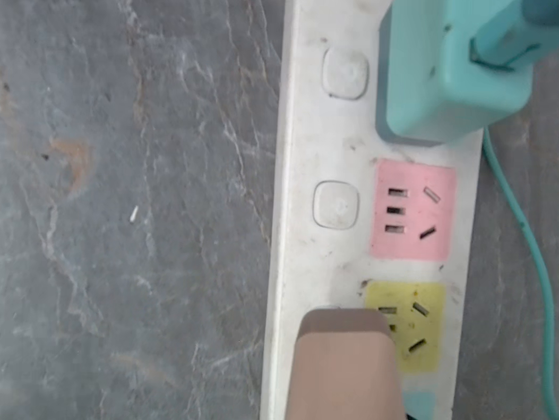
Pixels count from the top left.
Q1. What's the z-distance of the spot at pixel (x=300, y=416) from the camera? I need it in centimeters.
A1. roughly 6.7 cm

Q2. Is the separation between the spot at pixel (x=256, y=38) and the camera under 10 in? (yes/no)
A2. yes

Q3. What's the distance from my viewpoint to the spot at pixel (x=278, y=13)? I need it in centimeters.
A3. roughly 15.2 cm

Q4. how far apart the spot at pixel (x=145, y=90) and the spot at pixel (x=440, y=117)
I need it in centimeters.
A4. roughly 10.7 cm

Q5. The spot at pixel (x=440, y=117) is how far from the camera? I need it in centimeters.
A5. roughly 9.1 cm

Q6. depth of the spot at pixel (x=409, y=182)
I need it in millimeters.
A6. roughly 128 mm

